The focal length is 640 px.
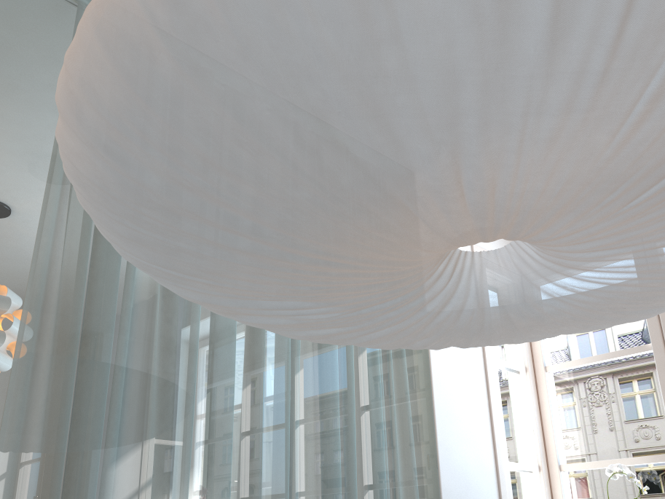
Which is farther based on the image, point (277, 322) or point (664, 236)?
point (277, 322)

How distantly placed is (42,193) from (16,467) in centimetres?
77

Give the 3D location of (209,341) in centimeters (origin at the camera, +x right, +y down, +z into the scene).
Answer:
(-40, 30, 209)

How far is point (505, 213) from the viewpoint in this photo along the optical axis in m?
0.91

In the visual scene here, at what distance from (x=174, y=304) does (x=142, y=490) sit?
58 centimetres

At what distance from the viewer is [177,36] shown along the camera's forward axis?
73cm

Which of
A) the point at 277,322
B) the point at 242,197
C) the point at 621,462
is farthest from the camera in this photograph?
the point at 621,462

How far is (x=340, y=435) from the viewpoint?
7.78ft

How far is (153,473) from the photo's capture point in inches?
70.8

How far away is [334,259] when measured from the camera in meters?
1.03

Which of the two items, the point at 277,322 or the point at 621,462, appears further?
the point at 621,462

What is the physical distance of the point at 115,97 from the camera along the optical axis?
0.82 metres

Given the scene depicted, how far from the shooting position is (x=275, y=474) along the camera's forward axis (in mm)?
2099

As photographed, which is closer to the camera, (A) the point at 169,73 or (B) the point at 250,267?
(A) the point at 169,73

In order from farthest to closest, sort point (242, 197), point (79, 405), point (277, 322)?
point (79, 405)
point (277, 322)
point (242, 197)

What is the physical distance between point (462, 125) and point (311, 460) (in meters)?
1.74

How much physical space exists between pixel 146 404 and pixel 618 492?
63351mm

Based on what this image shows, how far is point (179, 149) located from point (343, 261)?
12.8 inches

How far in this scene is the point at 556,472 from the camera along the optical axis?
10.8 ft

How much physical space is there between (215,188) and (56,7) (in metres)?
1.58

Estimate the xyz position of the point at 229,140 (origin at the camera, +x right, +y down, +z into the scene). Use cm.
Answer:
(-13, -13, 81)

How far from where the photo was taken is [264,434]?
2124 mm

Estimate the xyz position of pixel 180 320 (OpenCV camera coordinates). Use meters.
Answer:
(-0.49, 0.23, 2.04)
